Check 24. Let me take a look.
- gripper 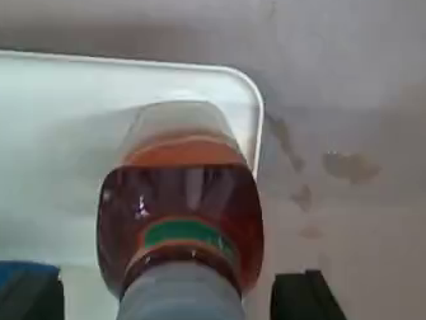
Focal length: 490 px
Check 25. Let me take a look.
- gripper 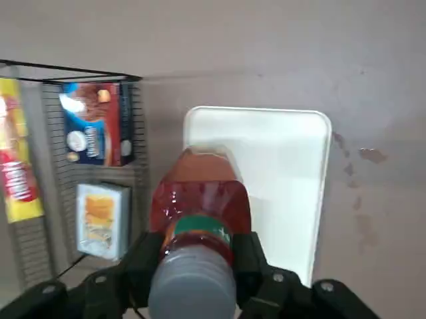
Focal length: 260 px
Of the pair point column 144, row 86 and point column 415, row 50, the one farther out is point column 144, row 86.
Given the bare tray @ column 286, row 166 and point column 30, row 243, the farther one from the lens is point column 30, row 243.
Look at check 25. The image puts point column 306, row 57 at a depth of 43.4 centimetres.
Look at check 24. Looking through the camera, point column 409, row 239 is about 41.8 centimetres away.
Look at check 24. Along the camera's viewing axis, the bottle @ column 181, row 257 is 16.0 centimetres out.
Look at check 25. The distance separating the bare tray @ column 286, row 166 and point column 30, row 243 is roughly 66.6 centimetres.
